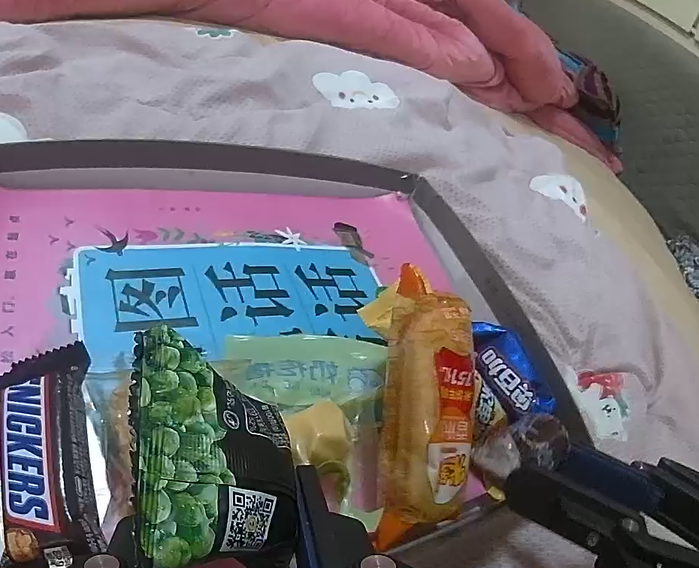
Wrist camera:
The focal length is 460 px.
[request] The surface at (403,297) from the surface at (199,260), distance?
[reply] 10.9 cm
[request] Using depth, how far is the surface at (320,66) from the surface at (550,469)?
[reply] 44.5 cm
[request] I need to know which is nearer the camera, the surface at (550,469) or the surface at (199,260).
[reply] the surface at (550,469)
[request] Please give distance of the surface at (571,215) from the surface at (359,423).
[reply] 40.2 cm
